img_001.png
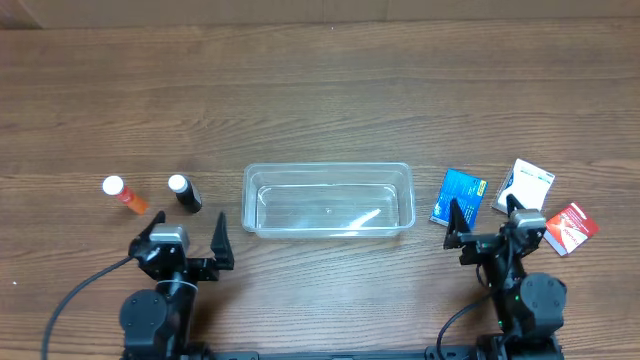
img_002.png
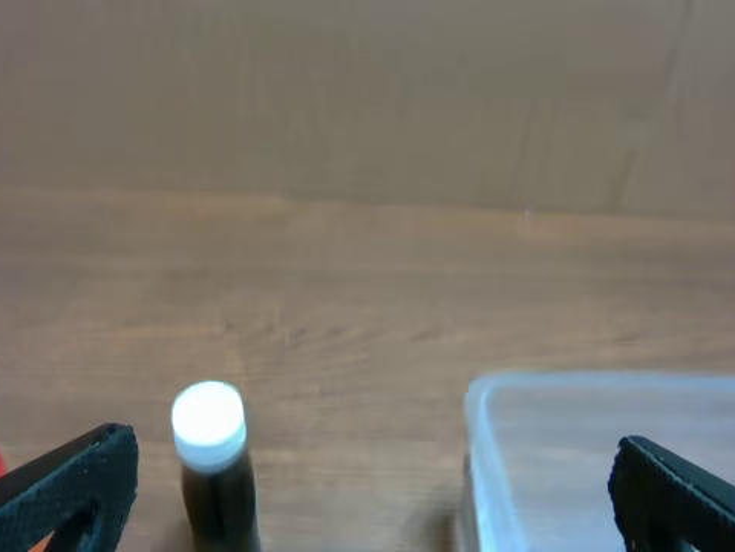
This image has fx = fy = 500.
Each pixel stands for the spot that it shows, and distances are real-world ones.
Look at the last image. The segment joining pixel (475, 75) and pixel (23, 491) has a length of 579 mm.
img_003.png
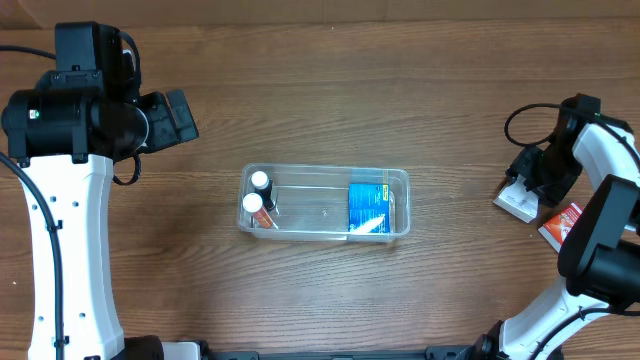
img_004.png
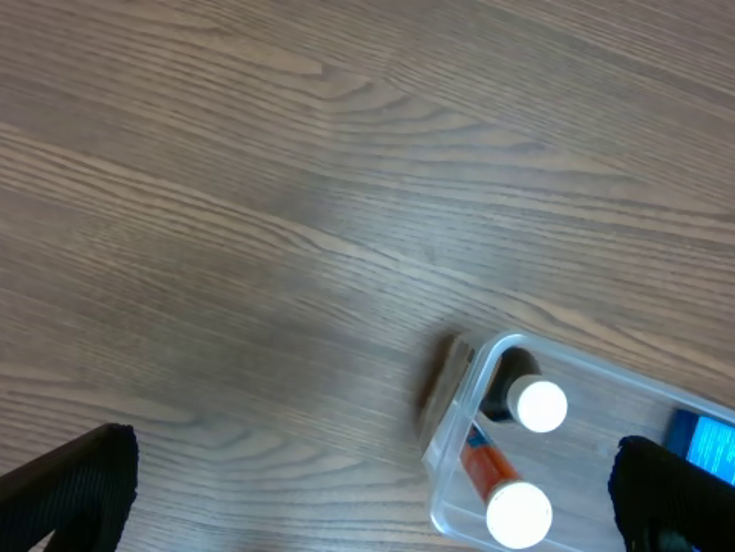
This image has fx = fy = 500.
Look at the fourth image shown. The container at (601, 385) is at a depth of 404 mm.
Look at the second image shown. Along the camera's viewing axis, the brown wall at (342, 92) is 563 mm out.
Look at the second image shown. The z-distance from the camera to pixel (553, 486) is 317 mm.
